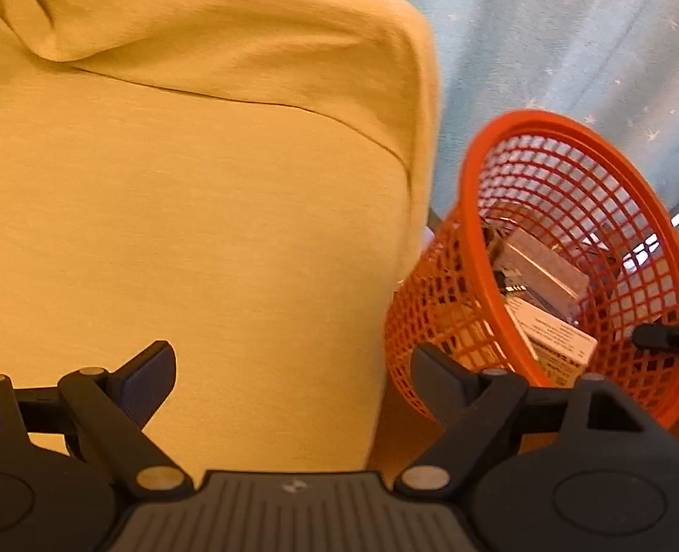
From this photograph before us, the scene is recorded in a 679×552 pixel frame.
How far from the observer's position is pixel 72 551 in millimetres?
42

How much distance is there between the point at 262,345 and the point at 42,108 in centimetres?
41.0

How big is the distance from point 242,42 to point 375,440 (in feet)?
1.43

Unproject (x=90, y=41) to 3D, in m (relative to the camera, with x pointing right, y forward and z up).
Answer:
(-0.303, 0.441, 0.287)

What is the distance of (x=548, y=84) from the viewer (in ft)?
1.78

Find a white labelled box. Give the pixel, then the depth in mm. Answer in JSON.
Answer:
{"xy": [559, 341], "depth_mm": 273}

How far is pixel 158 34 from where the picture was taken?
0.44 m

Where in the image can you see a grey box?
(543, 272)

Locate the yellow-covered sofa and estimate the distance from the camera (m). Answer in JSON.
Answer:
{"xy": [124, 193], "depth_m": 0.418}

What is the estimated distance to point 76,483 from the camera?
0.05 m

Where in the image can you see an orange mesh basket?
(604,193)

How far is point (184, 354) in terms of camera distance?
36.2 centimetres

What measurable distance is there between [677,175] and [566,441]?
98.9 centimetres

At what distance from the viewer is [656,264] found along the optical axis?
290 mm

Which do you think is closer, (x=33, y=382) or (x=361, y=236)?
(x=33, y=382)

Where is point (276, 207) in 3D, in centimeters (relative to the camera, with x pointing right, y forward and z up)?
(-6.4, 45.1, 7.0)

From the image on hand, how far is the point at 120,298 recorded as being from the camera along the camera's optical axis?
14.50 inches

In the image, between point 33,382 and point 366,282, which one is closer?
point 33,382

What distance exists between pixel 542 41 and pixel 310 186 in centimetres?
38.2

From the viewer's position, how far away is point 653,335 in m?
0.27
